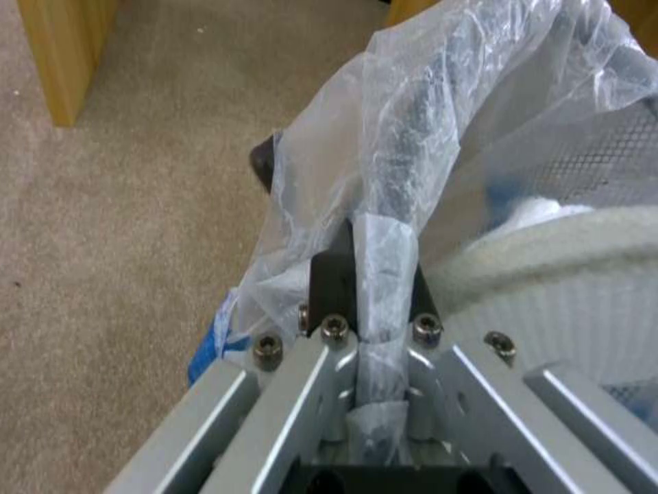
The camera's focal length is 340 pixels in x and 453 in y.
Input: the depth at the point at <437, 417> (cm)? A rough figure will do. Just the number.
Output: 9
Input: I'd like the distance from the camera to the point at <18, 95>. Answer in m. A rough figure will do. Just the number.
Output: 0.52
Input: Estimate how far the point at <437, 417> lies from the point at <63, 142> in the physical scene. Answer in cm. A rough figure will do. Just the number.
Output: 61
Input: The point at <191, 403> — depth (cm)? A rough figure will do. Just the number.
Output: 8
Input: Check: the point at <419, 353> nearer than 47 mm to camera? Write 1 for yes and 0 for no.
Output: 0
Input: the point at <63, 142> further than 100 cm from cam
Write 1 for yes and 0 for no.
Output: 0
